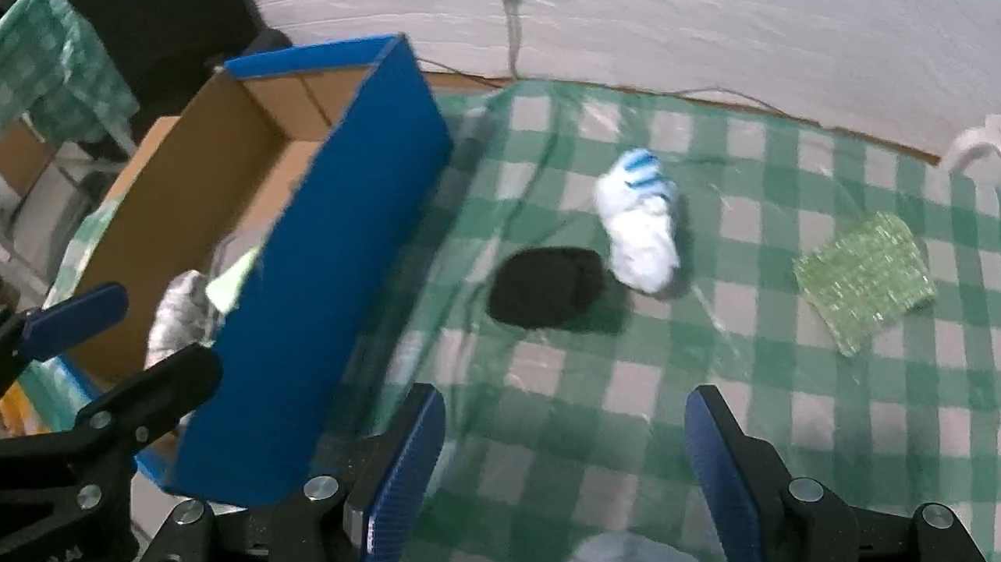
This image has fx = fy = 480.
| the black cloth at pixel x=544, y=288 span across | 0.043 meters. |
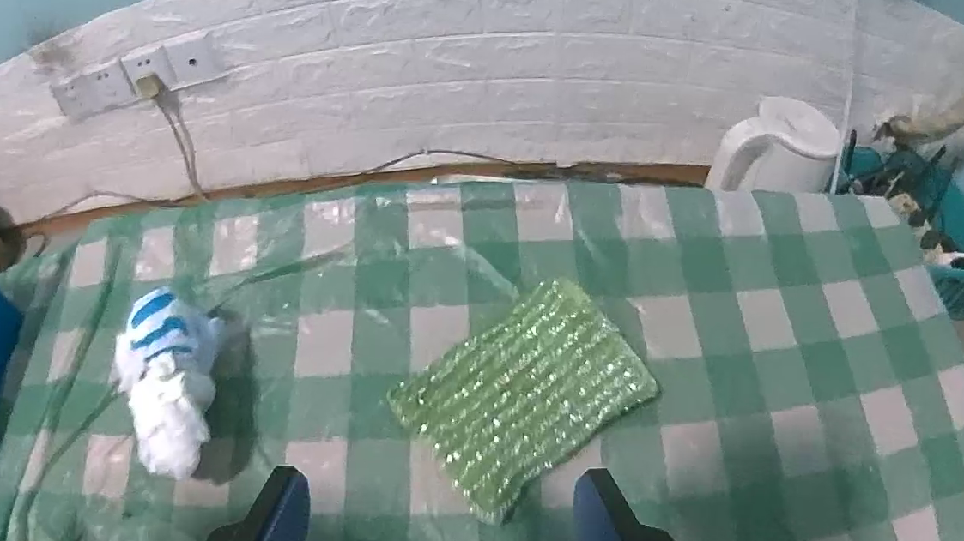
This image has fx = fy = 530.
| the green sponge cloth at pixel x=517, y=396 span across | 0.069 meters. |
